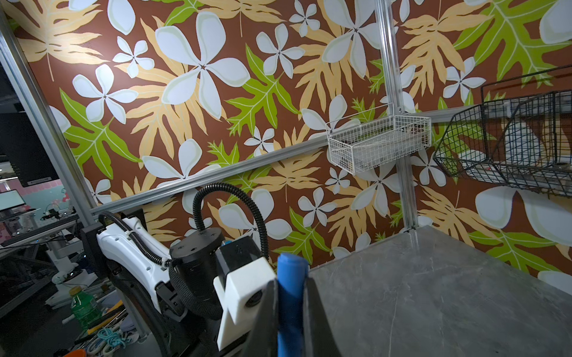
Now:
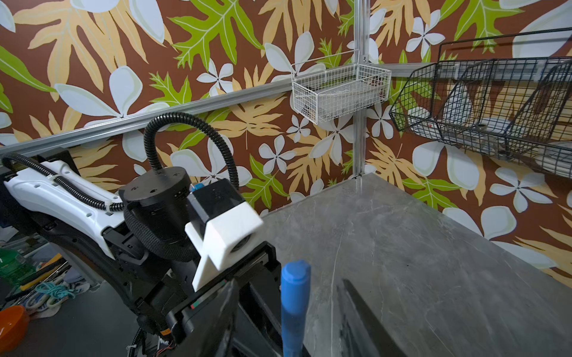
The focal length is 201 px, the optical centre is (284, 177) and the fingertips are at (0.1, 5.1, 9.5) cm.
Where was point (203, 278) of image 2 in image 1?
[226, 335]
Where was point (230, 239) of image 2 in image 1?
[244, 291]
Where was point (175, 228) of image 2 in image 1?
[208, 285]
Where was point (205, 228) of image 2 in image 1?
[226, 280]
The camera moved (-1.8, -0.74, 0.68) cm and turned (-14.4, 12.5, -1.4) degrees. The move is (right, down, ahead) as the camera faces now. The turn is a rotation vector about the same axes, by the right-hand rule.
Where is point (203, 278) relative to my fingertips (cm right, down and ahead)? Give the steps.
Same point in image 1: (226, 335)
Lens distortion: small
With the camera's turn undone = (226, 335) rotated by (14.4, -12.5, 1.4) degrees = (184, 273)
Disparity in x = 184 - 203 = -19 px
Pixels from centre = 184 - 284 = -100 px
Depth = (focal length * move right - pixels from centre * move ahead) / disparity = (201 * (-1.8) - (-100) * 0.68) / (-19) = (-361.8 - (-68)) / (-19) = -293.8 / (-19) = 15.5 cm
Right of the camera ~ -6.3 cm
Down from the camera ~ 7.2 cm
From the fingertips = (right, down, depth) - fingertips = (-6.3, 7.2, 15.5) - (0.1, 5.1, 9.5) = (-6.4, 2.1, 6.0) cm
Would the fingertips close on that exact spot? no
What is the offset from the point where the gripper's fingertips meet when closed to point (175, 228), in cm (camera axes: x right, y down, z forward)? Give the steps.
Same point in image 1: (208, 285)
Lens distortion: small
With the camera's turn undone = (208, 285) rotated by (14.4, -12.5, 1.4) degrees = (161, 232)
Disparity in x = 161 - 175 = -14 px
Pixels from centre = 161 - 284 = -123 px
Depth = (focal length * move right - pixels from centre * move ahead) / disparity = (201 * (-1.8) - (-123) * 0.68) / (-14) = (-361.8 - (-83.64)) / (-14) = -278.16 / (-14) = 19.9 cm
Right of the camera ~ -10.8 cm
Down from the camera ~ 4.7 cm
From the fingertips = (right, down, depth) - fingertips = (-10.8, 4.7, 19.9) - (0.1, 5.1, 9.5) = (-10.9, -0.4, 10.4) cm
Would the fingertips close on that exact spot? no
